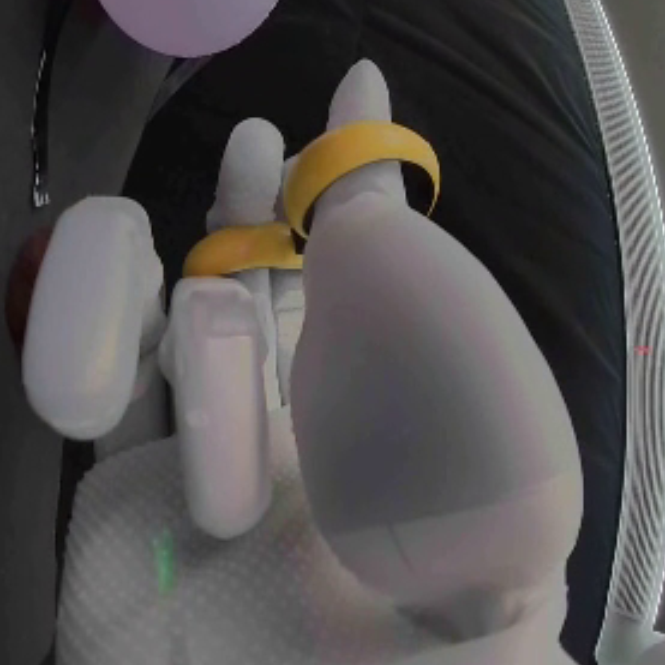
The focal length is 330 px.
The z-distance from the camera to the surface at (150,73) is 29.1 cm.
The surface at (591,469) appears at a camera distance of 100.0 cm.
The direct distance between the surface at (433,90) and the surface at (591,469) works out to 126.5 cm.
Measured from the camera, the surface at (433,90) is 85.0 cm away.
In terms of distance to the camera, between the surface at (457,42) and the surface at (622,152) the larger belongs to the surface at (622,152).
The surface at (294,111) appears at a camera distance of 70.4 cm.
